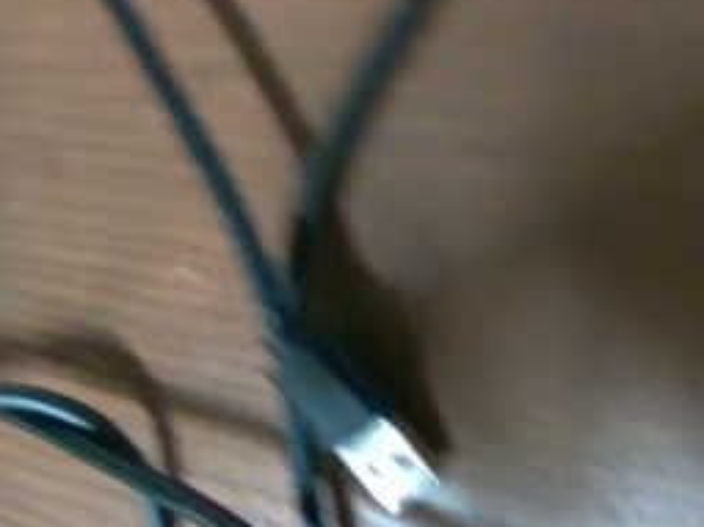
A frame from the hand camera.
pixel x=233, y=31 depth (from camera) ... 6.4 inches
pixel x=75, y=194 distance from lens ... 7.0 inches
estimated 3D distance, pixel x=294, y=78 to pixel x=382, y=302 ... 1.6 inches
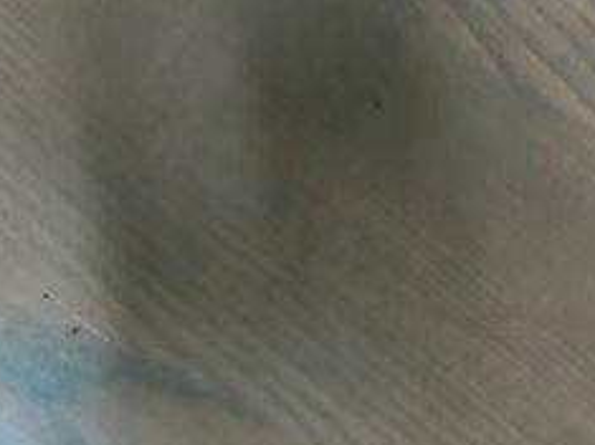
pixel x=479, y=312 depth (from camera) ... 13.8 inches
pixel x=92, y=26 distance from lens ... 12.8 inches
estimated 3D distance, pixel x=368, y=385 to pixel x=497, y=357 ... 2.3 inches
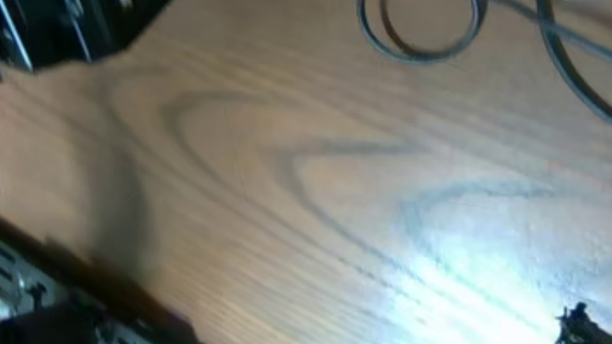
pixel x=59, y=190 depth (from camera) ... 20.9 inches
pixel x=583, y=252 distance from lens ... 11.4 inches
estimated 3D distance, pixel x=174, y=167 to pixel x=59, y=190 ... 6.0 inches
